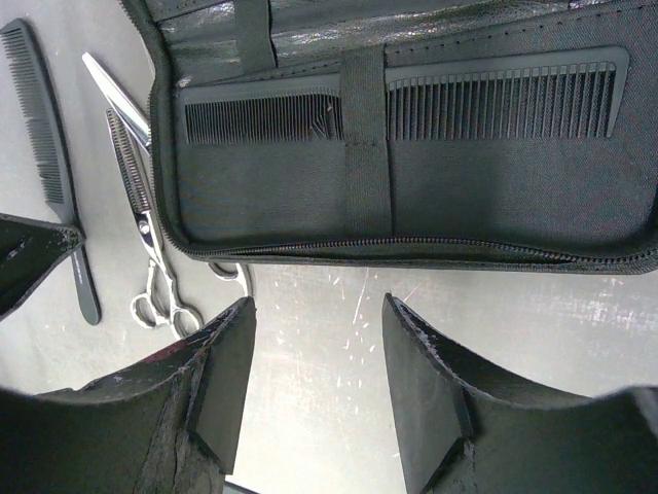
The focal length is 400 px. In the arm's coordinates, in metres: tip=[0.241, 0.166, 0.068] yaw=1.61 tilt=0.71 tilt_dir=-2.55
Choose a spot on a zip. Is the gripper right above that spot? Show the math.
Zip: at (392, 241)
Where the gripper would land: (353, 274)
Offset right in the picture ≈ 0.019 m
Offset up in the picture ≈ 0.019 m
Picture right, in the arm's axes = (cos(yaw), sin(yaw)) = (cos(1.61), sin(1.61)) = (-0.039, 0.999)
Picture up, in the arm's axes = (-sin(yaw), cos(yaw)) = (-0.999, -0.039)
Move = offset right × picture right + offset up × picture up = 0.019 × (-0.039, 0.999) + 0.019 × (-0.999, -0.039) = (-0.020, 0.018) m
Target = tip + move = (0.241, 0.166) + (-0.020, 0.018) = (0.221, 0.184) m
Length of the move = √((-0.020)² + 0.018²) = 0.027 m
Lined up (within 0.02 m)? 0.027 ≥ 0.02, so no
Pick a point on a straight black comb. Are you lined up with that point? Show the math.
Straight black comb: at (33, 84)
Where the gripper would land: (353, 274)
Offset right in the picture ≈ -0.225 m
Offset up in the picture ≈ 0.089 m
Picture right, in the arm's axes = (cos(yaw), sin(yaw)) = (cos(1.61), sin(1.61)) = (-0.039, 0.999)
Picture up, in the arm's axes = (-sin(yaw), cos(yaw)) = (-0.999, -0.039)
Move = offset right × picture right + offset up × picture up = -0.225 × (-0.039, 0.999) + 0.089 × (-0.999, -0.039) = (-0.080, -0.228) m
Target = tip + move = (0.241, 0.166) + (-0.080, -0.228) = (0.161, -0.062) m
Length of the move = √((-0.080)² + (-0.228)²) = 0.242 m
Lined up (within 0.02 m)? 0.242 ≥ 0.02, so no
